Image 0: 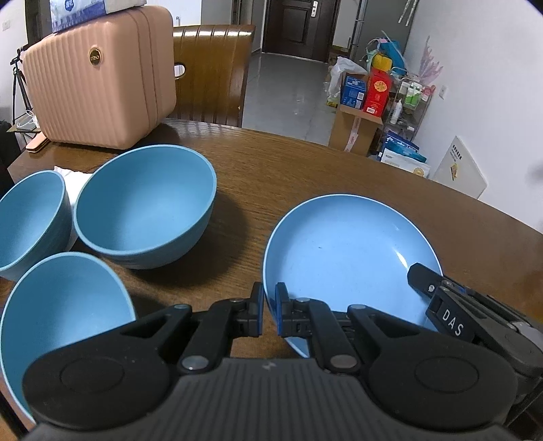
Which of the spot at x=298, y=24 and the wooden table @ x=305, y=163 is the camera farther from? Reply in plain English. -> Looking at the spot at x=298, y=24 and the wooden table @ x=305, y=163, the one further back is the spot at x=298, y=24.
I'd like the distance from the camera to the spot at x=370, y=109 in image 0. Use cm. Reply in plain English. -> The image puts the spot at x=370, y=109 in image 0 at a depth of 147 cm.
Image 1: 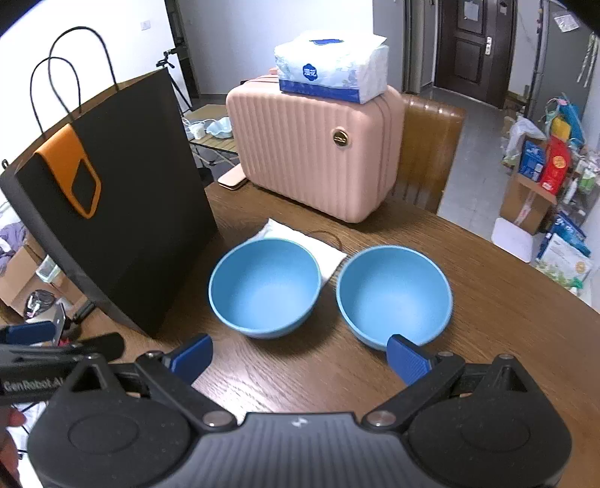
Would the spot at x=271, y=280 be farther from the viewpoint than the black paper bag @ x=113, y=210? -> Yes.
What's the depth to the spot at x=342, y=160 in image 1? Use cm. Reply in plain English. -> From the lens, the spot at x=342, y=160 in image 1 is about 40 cm away.
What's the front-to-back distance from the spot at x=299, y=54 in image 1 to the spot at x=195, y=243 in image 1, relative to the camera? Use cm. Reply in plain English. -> With the spot at x=299, y=54 in image 1 set to zero depth, the spot at x=195, y=243 in image 1 sits at 18 cm.
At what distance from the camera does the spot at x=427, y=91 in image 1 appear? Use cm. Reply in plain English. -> Looking through the camera, the spot at x=427, y=91 in image 1 is about 319 cm away.
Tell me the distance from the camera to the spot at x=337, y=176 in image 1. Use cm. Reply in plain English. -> From the look of it, the spot at x=337, y=176 in image 1 is 43 cm from the camera.
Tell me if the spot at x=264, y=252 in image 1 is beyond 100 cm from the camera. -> No.
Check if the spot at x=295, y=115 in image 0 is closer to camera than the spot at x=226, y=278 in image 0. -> No.
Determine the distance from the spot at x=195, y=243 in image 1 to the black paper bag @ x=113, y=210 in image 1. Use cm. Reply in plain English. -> Straight-line distance, the spot at x=195, y=243 in image 1 to the black paper bag @ x=113, y=210 in image 1: 20 cm.
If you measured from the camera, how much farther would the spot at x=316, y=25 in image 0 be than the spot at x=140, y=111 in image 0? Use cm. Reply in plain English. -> The front-to-back separation from the spot at x=140, y=111 in image 0 back to the spot at x=316, y=25 in image 0 is 283 cm.
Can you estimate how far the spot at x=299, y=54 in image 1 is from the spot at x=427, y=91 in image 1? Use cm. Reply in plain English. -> Between the spot at x=427, y=91 in image 1 and the spot at x=299, y=54 in image 1, the distance is 418 cm.
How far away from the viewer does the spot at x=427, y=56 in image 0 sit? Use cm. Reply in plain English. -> The z-distance from the camera to the spot at x=427, y=56 in image 0 is 138 cm.
